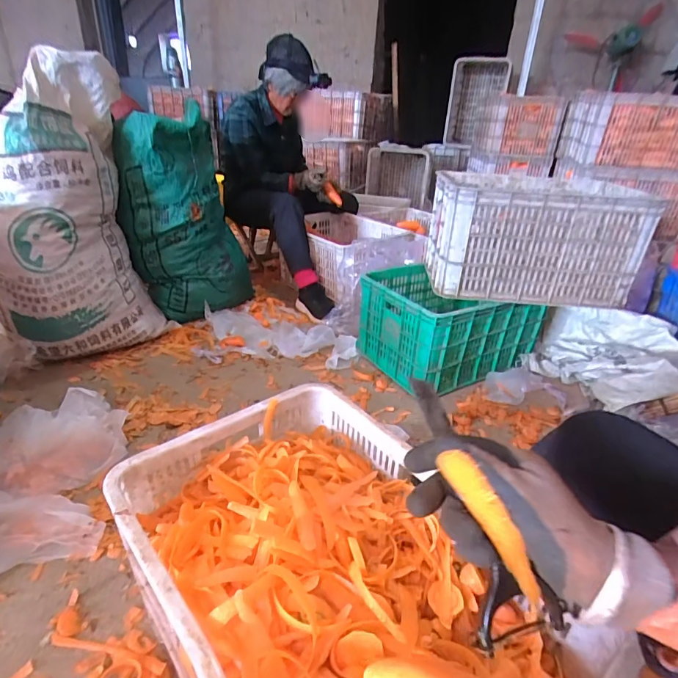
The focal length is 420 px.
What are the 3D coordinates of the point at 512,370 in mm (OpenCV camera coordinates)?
(511, 92, 1246)

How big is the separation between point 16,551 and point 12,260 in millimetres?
719

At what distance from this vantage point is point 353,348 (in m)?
1.360

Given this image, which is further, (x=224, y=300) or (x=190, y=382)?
(x=224, y=300)

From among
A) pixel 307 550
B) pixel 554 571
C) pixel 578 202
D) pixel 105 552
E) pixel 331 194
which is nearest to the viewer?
pixel 554 571

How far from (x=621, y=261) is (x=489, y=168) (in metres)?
1.272

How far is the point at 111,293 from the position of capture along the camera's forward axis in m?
1.223

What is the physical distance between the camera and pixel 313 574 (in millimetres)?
459

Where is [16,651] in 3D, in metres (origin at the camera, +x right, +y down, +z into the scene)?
(-0.456, 0.442, 0.598)

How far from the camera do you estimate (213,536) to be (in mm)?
517

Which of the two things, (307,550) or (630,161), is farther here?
(630,161)

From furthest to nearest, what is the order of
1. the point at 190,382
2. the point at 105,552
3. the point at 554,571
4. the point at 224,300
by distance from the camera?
the point at 224,300 > the point at 190,382 > the point at 105,552 > the point at 554,571

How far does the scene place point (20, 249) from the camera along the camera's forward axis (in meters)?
1.063

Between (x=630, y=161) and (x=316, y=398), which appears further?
(x=630, y=161)

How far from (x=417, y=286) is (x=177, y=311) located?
817 millimetres

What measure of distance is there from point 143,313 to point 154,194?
37.1cm

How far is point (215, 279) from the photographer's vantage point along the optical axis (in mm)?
1452

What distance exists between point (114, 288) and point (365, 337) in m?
0.750

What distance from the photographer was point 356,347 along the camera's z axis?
1.345 meters

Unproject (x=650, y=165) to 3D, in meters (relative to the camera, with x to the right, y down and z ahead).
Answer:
(1.177, -0.656, 1.598)

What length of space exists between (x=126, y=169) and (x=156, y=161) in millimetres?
114

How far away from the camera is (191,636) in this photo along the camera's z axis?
37.6 centimetres

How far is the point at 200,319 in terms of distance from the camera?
1470 mm
